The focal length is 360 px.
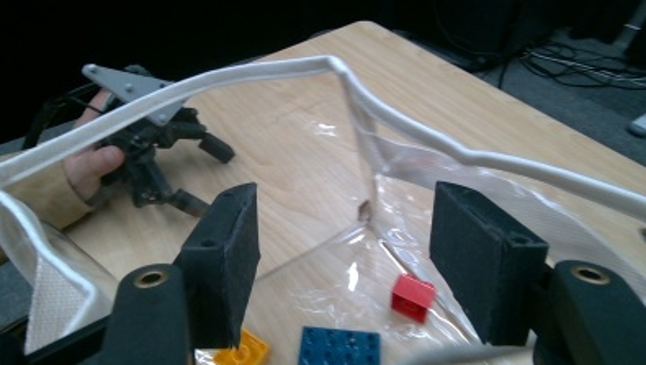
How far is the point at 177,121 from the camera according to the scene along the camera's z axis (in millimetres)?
380

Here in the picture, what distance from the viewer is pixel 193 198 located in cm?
35.4

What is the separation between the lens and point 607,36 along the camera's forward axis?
178.6cm

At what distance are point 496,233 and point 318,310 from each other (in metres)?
0.260

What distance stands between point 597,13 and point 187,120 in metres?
2.142

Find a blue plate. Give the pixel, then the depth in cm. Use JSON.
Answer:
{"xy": [339, 349], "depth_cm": 27.6}

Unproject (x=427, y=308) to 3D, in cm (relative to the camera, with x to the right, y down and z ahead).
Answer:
(8.1, 9.7, 27.6)

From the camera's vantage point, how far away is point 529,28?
5.089 feet

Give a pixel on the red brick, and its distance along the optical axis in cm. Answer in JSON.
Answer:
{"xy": [412, 297], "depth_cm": 28.1}

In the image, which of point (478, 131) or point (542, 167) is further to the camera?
point (478, 131)

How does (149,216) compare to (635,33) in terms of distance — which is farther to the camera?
(635,33)

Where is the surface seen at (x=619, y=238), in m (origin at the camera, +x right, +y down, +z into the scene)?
(0.290, 0.054, 0.352)

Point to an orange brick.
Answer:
(242,349)

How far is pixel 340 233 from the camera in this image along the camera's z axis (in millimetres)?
361

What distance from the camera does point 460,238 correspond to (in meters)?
0.086

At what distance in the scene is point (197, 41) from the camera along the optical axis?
1292 millimetres

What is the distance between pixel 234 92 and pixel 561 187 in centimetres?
46.3

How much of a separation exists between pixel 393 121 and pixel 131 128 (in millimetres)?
270

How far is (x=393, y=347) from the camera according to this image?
0.288 m

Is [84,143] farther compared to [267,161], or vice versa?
[267,161]
